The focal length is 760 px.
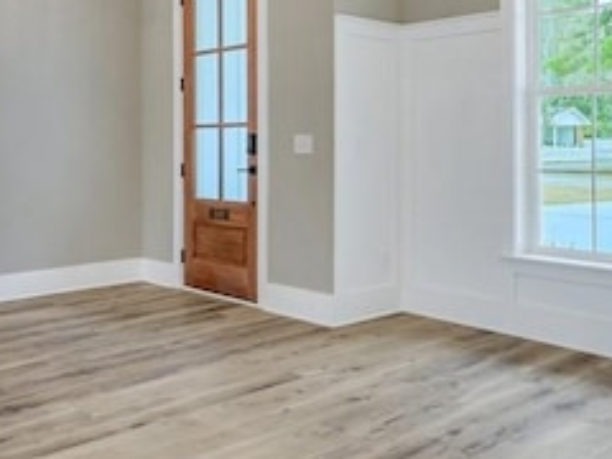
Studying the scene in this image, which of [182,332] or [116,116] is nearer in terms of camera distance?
[182,332]

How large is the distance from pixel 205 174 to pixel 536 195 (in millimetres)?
2538

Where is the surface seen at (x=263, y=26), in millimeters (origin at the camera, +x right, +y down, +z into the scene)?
(-300, -1435, 5228)

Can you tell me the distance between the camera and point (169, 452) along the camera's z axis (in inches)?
117

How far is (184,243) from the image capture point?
605 centimetres

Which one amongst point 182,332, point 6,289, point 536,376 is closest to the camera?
point 536,376

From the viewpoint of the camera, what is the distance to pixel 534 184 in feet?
15.1

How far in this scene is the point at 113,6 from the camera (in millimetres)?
6057

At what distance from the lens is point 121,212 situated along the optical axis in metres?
6.27

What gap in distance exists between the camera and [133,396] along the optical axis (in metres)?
3.60

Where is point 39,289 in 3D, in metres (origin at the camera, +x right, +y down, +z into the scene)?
(-2.01, 0.43, 5.79)

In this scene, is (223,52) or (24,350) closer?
(24,350)

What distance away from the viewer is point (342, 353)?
432 cm

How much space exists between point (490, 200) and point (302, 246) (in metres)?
1.27

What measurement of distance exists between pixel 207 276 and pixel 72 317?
1119mm

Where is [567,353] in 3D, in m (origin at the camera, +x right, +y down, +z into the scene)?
(1.44, 0.67, 4.32)

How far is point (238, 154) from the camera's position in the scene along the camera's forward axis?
18.4 feet

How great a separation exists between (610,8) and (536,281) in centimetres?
161

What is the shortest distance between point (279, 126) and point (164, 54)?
1.49 m

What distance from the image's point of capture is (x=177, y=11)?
19.5 ft

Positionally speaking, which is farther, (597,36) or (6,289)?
(6,289)

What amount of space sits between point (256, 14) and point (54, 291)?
260cm

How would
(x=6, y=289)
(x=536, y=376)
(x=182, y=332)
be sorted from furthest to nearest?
(x=6, y=289) → (x=182, y=332) → (x=536, y=376)
